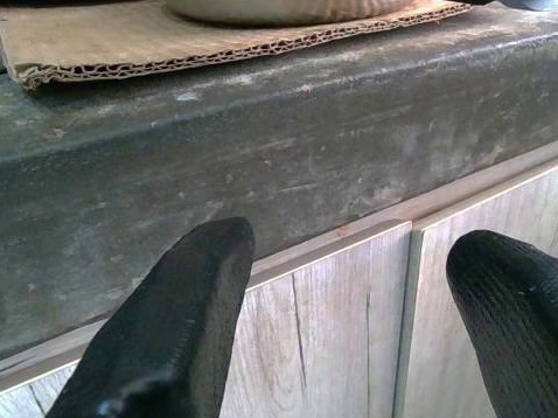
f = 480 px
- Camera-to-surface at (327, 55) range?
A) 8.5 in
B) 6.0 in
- A) 8.5 in
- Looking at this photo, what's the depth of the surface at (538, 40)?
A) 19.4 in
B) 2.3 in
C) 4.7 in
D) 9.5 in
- D) 9.5 in
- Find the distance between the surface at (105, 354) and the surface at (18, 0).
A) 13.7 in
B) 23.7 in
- A) 13.7 in
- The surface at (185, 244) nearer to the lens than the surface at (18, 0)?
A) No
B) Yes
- B) Yes
